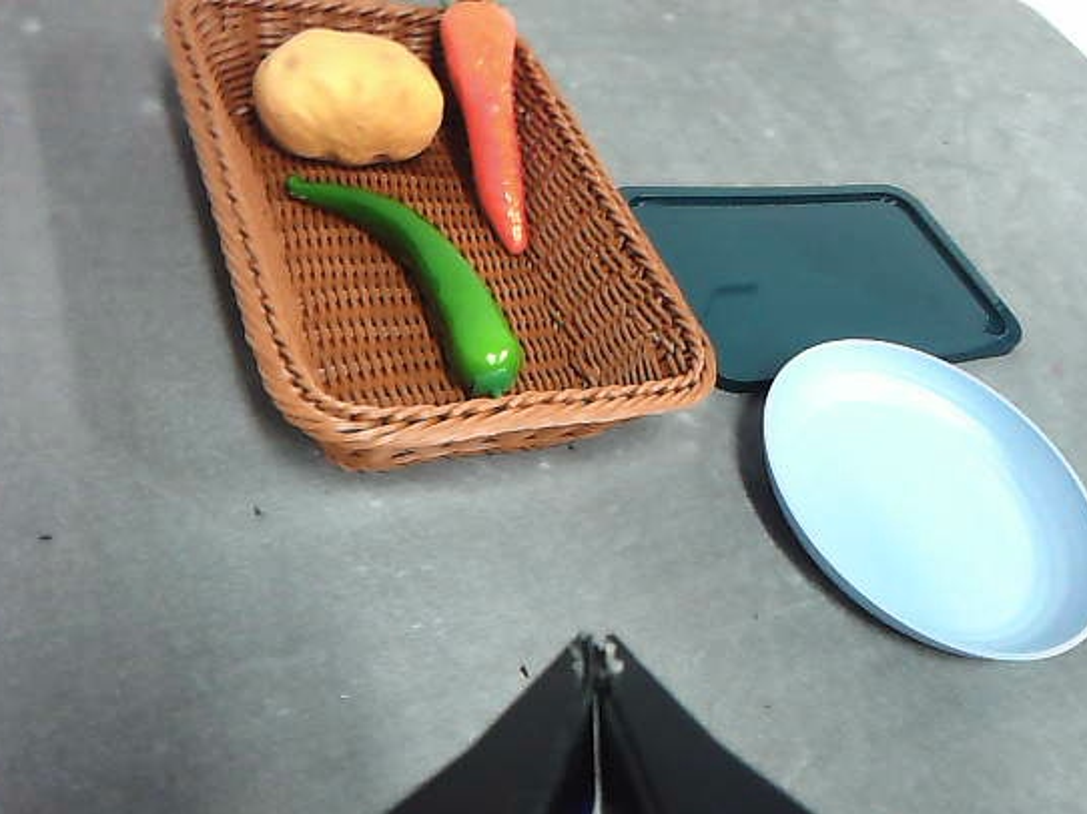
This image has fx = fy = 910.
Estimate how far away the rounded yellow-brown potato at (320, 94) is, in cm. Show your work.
Real size: about 9.0 cm
Edge pixels: (254, 87), (441, 108)
Size in pixels = sqrt((441 - 254)^2 + (108 - 87)^2) = 188 px
Distance from the camera = focal length * real size / size in pixels = 910 * 9.0 / 188 = 43.6 cm
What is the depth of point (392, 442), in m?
0.329
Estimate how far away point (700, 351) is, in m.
0.409
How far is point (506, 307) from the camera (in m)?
0.461
